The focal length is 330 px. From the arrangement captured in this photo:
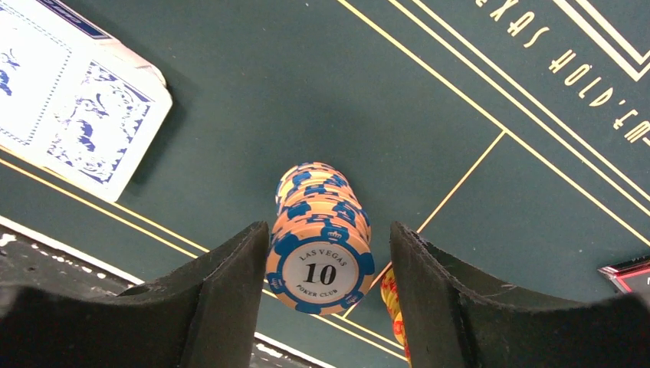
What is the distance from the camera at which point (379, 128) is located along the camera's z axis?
171mm

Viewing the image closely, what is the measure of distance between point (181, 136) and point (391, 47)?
0.369 ft

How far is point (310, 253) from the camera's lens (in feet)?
0.39

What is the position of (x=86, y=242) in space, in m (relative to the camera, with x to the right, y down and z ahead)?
(-0.141, 0.031, 0.189)

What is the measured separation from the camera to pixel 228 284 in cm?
8.9

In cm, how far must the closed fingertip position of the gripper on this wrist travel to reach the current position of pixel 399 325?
6.8

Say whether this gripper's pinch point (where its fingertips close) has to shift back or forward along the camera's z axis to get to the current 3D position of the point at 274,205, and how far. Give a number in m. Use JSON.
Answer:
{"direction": "forward", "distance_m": 0.037}

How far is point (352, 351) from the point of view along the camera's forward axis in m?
0.23

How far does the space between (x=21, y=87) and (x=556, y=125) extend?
0.25 m

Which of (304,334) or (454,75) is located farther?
(304,334)

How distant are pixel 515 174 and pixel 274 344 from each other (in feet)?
0.61

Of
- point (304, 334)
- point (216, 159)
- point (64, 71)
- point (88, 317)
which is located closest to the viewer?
point (88, 317)

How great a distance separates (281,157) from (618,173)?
18.9 centimetres

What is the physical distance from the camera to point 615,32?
158 mm

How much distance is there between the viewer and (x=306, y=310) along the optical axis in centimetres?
12.8

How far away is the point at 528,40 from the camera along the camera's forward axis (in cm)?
15.7

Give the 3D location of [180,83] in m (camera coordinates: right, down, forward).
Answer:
(-0.072, -0.050, 0.159)

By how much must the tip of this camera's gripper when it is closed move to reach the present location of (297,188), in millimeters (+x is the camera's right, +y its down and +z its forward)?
(-14, -26, 7)

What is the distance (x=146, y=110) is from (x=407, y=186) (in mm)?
133

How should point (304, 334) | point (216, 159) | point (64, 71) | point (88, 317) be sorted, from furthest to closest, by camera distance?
1. point (304, 334)
2. point (216, 159)
3. point (64, 71)
4. point (88, 317)

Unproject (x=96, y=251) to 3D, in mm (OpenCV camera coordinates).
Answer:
(-137, 37, 192)

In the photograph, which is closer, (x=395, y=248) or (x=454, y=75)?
(x=395, y=248)

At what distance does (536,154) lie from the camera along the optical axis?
18.0 cm

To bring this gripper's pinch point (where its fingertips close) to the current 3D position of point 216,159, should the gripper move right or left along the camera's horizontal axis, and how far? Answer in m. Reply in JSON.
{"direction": "left", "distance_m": 0.058}

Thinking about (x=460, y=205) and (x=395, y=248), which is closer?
(x=395, y=248)

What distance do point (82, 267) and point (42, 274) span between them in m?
0.02

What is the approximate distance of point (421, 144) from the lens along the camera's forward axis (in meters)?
0.17
